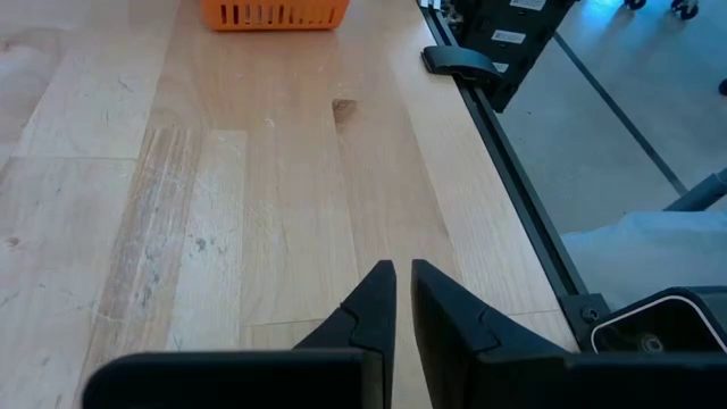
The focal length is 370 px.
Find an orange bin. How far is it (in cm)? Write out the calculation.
Position in the image: (314, 21)
Edges: (202, 15), (343, 15)
Apparent size = 343 - 202 = 141 px
Physical size: about 9.1 cm
Depth = focal length * physical size / apparent size = 370 * 9.1 / 141 = 23.9 cm
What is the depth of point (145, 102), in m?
0.19
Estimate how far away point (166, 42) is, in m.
0.22
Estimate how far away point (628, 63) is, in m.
2.43
